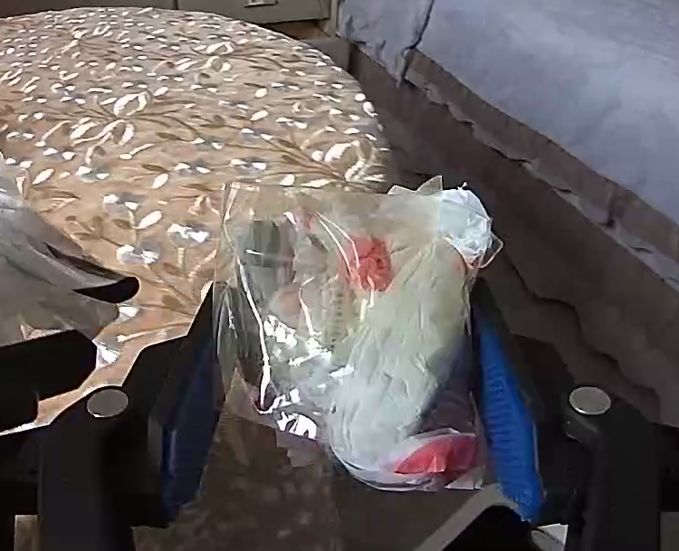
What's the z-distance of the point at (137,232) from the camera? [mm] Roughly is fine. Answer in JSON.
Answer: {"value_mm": 311}
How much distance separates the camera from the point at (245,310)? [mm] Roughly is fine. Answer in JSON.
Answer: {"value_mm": 107}
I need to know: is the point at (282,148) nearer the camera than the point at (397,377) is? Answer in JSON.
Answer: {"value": false}
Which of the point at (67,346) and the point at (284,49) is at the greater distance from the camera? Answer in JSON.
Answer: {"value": "point at (284,49)"}
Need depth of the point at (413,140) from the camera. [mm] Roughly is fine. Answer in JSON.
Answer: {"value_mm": 1305}
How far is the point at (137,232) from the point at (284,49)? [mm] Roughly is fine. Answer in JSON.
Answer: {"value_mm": 322}
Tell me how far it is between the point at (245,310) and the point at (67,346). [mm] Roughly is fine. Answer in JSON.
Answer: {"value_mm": 39}
